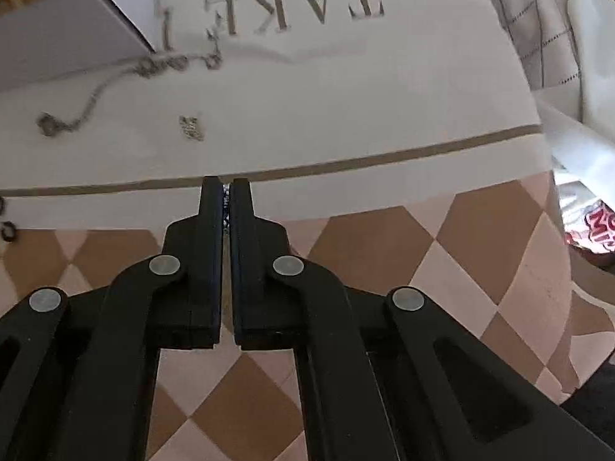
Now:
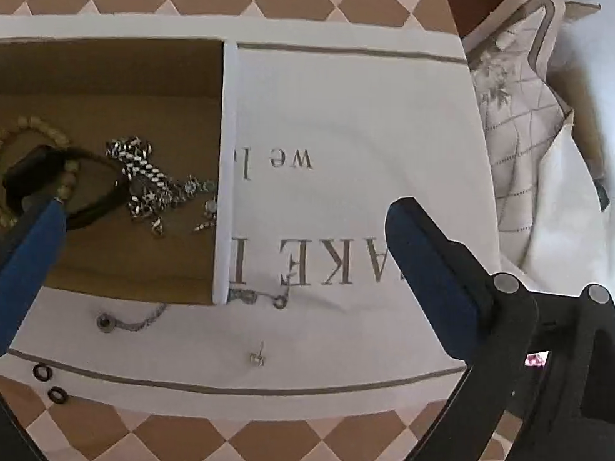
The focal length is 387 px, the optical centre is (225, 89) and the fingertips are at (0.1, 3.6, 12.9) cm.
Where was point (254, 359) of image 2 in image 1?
[187, 129]
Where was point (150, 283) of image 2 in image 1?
[87, 68]
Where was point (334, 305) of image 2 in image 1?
[275, 54]
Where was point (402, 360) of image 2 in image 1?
[397, 124]
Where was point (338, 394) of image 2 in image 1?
[316, 177]
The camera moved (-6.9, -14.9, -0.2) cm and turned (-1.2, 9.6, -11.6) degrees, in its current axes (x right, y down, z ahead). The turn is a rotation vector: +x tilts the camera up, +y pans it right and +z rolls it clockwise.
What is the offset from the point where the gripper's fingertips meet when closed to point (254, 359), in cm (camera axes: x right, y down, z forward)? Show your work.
Match in image 1: (187, 129)
Lens distortion: too large to triangulate
Depth by eye ≈ 18.8 cm
Right of the camera ≈ 1.7 cm
Down from the camera ≈ 16.1 cm
From the fingertips = (right, down, depth) - fingertips = (1.7, 16.1, 18.8) - (0.1, 3.6, 12.9) = (1.6, 12.5, 5.9) cm
Would the fingertips close on that exact spot? no
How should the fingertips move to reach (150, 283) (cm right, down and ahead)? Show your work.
Match in image 1: (87, 68)
Lens distortion: too large to triangulate
Depth by eye ≈ 18.5 cm
Right of the camera ≈ -4.0 cm
Down from the camera ≈ 10.4 cm
From the fingertips = (right, down, depth) - fingertips = (-4.0, 10.4, 18.5) - (0.1, 3.6, 12.9) = (-4.1, 6.8, 5.6) cm
Would the fingertips close on that exact spot? no
